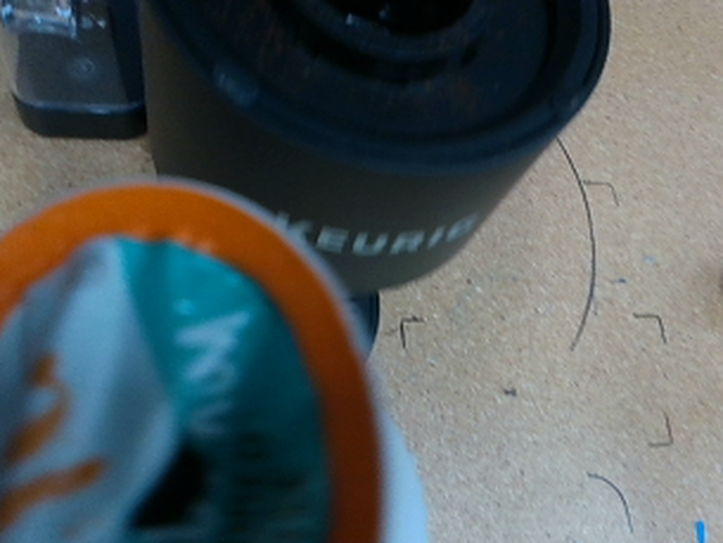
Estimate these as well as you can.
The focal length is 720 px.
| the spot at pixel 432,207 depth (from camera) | 176mm. |
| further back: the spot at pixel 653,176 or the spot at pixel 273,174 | The spot at pixel 653,176. |
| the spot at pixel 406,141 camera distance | 163mm. |
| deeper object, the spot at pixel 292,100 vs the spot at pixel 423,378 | The spot at pixel 423,378. |
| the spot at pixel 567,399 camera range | 447mm. |
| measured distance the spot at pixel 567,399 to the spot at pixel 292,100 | 339mm. |
